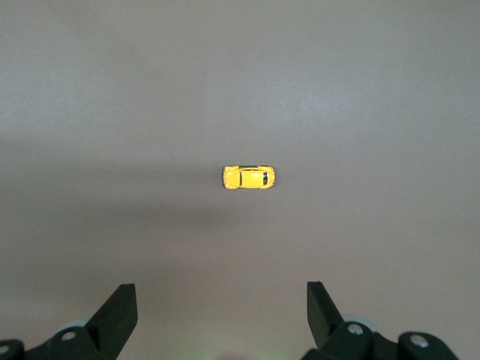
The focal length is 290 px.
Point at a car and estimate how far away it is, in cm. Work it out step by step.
Position in the image: (247, 177)
Edges: (223, 177), (274, 177)
Size in the image = 274 − 223 = 51 px
True size ≈ 10.5 cm
Distance = focal length × true size ÷ size in the image = 290 × 10.5 ÷ 51 = 59.7 cm
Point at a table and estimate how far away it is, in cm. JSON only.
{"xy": [240, 74], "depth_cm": 58.1}
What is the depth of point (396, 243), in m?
0.628
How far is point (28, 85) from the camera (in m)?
0.599
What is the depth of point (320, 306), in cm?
12.8
